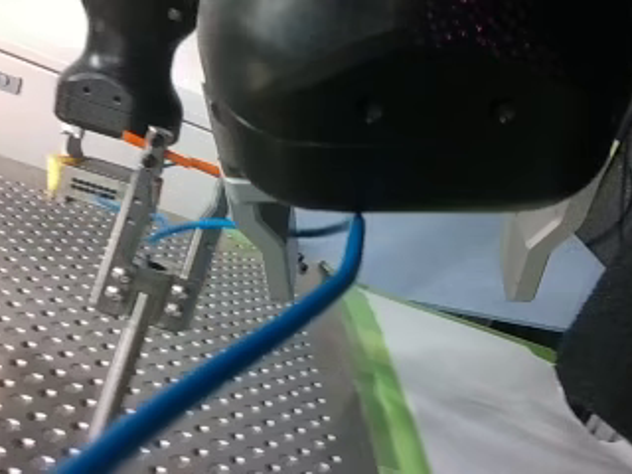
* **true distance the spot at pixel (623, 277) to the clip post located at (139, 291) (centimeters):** 64
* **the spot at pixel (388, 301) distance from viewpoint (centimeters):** 69
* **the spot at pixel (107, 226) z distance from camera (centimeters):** 56
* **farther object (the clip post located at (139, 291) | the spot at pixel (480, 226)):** spot at pixel (480, 226)
